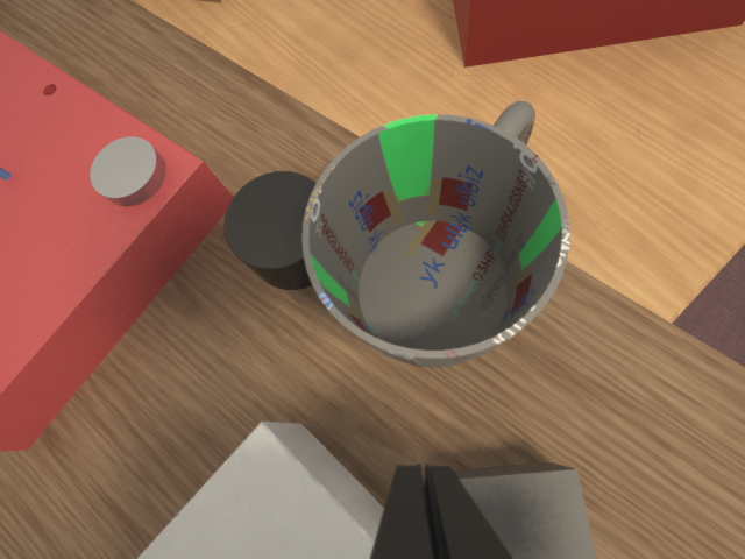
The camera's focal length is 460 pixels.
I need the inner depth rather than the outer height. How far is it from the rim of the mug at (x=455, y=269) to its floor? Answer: 7 cm
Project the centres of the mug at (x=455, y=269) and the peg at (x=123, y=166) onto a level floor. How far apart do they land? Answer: 14 cm
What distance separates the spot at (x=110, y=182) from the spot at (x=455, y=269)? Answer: 16 cm
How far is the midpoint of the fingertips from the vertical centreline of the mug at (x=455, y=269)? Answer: 7 cm
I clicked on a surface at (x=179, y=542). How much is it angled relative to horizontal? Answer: 0°
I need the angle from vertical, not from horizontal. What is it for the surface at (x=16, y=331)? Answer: 90°
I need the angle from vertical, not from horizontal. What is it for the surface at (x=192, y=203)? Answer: 0°
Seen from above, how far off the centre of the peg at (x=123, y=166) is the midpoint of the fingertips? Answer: 18 cm
